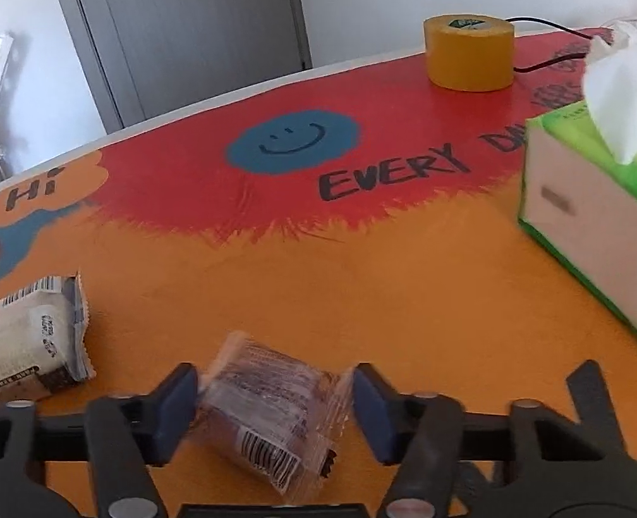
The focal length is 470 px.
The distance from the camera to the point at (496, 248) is 21.9 centimeters.
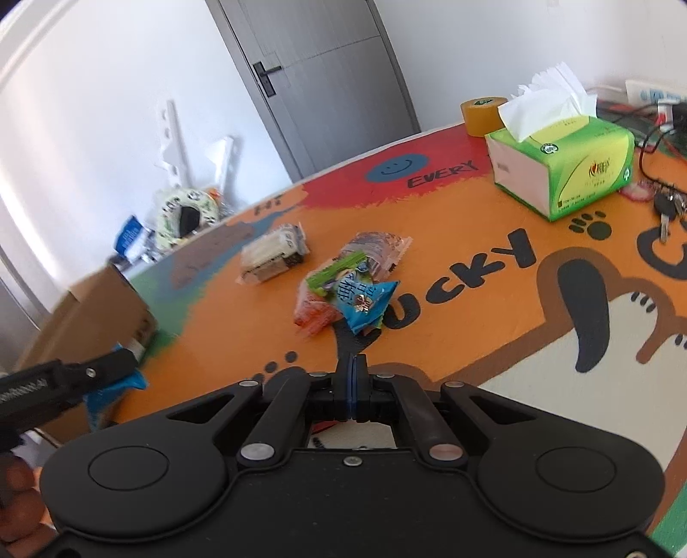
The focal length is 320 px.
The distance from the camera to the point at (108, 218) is 172.7 centimeters.
